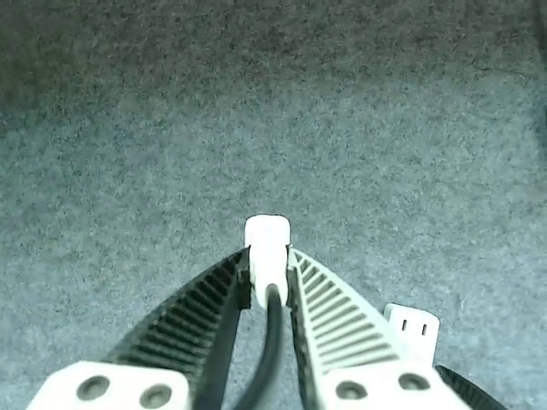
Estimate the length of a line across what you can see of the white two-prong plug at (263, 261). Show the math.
Physical size ≈ 1.2 cm
Edges: (249, 261), (286, 261)
Apparent size = 286 - 249 = 37 px
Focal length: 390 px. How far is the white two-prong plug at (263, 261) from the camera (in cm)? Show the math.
Depth = focal length × physical size / apparent size = 390 × 1.2 / 37 = 12.6 cm
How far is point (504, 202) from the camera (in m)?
0.262
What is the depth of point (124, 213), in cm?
26.9
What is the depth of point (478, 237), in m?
0.259
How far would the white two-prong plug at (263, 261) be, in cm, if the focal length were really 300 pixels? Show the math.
Depth = focal length × physical size / apparent size = 300 × 1.2 / 37 = 9.7 cm
